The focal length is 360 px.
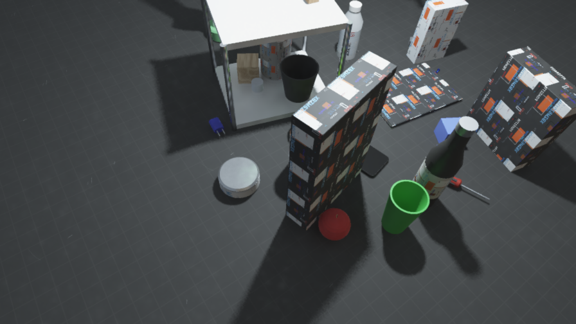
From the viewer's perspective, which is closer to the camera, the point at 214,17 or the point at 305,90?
the point at 214,17

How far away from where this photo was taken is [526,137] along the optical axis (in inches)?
29.47

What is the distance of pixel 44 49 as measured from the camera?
3.274 ft

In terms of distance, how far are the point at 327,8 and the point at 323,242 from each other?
0.470m

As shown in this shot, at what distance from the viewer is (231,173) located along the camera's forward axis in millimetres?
742

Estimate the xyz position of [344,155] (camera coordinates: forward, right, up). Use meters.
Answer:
(0.614, 0.095, 0.010)

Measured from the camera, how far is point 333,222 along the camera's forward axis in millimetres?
665

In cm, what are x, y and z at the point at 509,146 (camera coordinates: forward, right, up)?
(79.4, 48.4, 3.4)

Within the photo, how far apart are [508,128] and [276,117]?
51.3 centimetres

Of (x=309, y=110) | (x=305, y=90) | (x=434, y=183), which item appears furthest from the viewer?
(x=305, y=90)

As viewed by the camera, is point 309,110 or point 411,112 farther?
point 411,112

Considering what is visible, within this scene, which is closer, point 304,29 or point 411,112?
point 304,29

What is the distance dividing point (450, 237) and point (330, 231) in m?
0.250

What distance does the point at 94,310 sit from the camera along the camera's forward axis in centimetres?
61.5

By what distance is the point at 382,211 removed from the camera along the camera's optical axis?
2.436 feet

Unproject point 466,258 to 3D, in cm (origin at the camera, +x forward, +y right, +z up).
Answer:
(69.1, 34.0, -18.3)

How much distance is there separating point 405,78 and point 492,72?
0.255 meters

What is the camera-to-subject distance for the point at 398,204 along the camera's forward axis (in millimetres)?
714

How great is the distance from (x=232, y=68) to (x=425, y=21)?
0.509m

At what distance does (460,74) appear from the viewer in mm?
996

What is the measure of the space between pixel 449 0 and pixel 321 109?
63.4 centimetres

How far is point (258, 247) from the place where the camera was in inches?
27.13

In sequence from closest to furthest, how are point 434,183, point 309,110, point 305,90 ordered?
point 309,110
point 434,183
point 305,90
